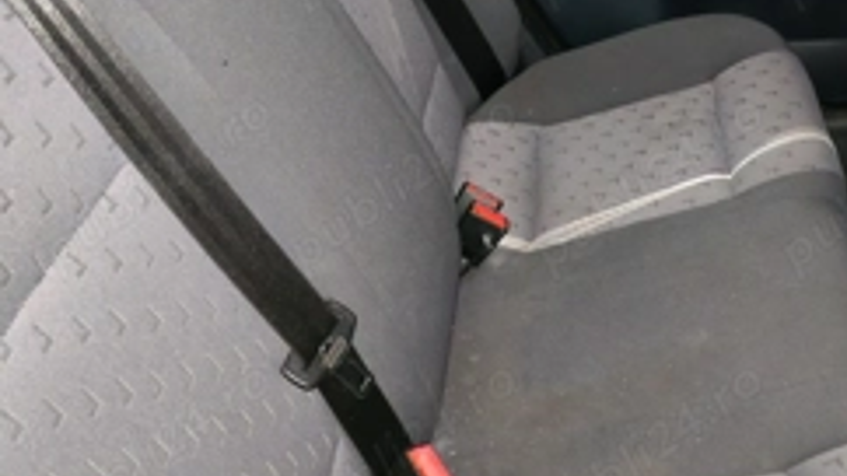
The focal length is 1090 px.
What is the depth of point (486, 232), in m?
1.210
